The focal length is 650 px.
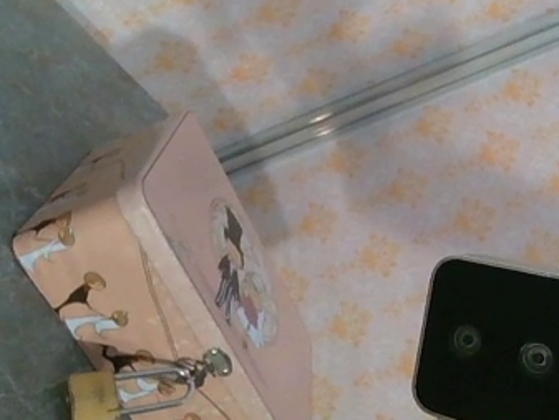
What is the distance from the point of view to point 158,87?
2.510 feet

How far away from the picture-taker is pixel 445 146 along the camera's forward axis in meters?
0.828

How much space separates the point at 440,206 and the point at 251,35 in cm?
30.6

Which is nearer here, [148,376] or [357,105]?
[148,376]

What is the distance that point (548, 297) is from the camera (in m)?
0.148

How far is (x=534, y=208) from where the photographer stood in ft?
2.494

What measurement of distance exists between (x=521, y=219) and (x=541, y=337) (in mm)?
655

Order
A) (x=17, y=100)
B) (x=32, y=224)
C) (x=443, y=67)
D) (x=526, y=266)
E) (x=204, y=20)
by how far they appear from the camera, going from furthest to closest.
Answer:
(x=443, y=67) → (x=204, y=20) → (x=17, y=100) → (x=32, y=224) → (x=526, y=266)

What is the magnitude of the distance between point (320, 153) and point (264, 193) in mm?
94

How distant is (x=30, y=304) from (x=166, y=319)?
76 mm

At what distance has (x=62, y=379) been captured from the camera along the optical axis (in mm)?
385

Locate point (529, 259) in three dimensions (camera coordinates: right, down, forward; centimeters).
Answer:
(29.5, 5.8, 74.2)

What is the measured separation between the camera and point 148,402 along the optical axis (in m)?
0.423

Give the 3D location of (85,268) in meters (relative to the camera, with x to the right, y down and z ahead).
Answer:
(-0.111, 0.034, 0.388)

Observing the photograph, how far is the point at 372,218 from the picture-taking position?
2.716 ft

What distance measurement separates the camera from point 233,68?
772 mm

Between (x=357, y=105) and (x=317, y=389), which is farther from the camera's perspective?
(x=357, y=105)
